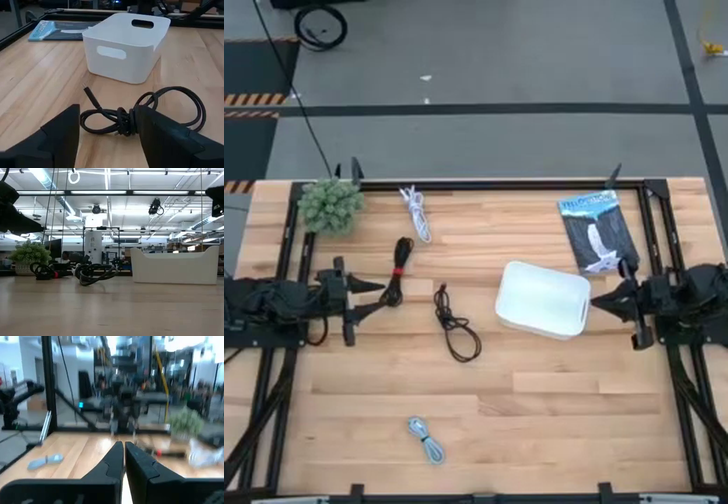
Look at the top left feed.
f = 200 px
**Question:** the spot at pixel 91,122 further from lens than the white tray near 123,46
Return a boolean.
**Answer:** False

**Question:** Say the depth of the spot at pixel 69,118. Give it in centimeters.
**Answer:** 8.5cm.

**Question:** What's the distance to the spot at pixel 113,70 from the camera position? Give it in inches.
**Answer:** 15.6in.

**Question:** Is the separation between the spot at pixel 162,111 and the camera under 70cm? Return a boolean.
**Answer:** True

